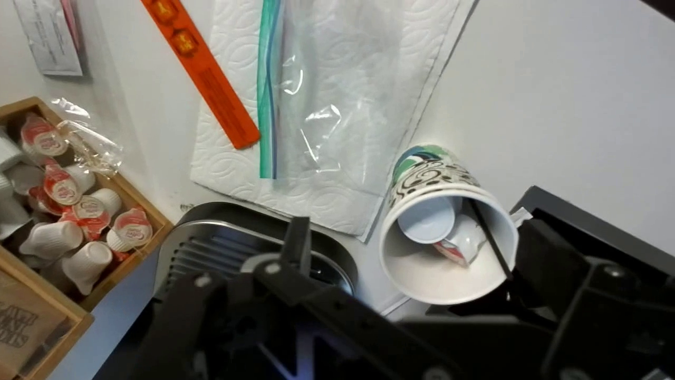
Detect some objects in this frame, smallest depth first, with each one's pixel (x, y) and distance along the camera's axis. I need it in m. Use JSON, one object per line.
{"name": "wooden box", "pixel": [78, 309], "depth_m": 0.281}
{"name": "white paper towel", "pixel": [432, 28], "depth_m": 0.296}
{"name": "orange level", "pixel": [175, 24], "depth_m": 0.309}
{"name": "clear plastic wrapper", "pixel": [328, 101], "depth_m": 0.327}
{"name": "clear plastic wrapper", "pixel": [94, 151], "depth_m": 0.362}

